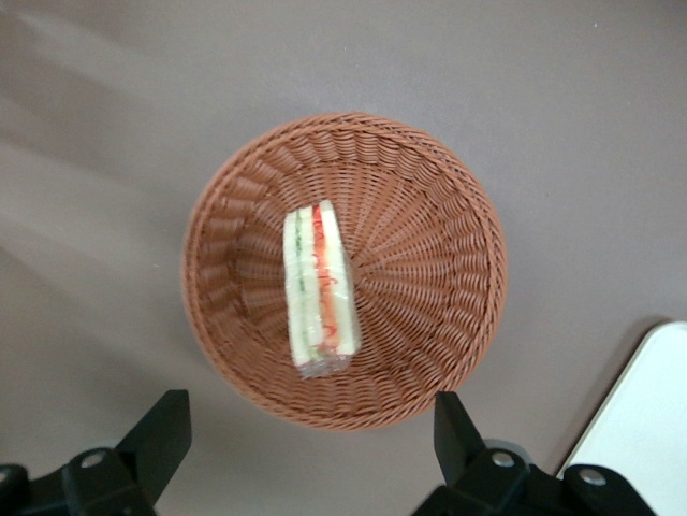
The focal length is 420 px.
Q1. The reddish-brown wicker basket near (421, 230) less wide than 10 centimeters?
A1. No.

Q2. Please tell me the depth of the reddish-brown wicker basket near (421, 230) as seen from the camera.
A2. That's 0.408 meters.

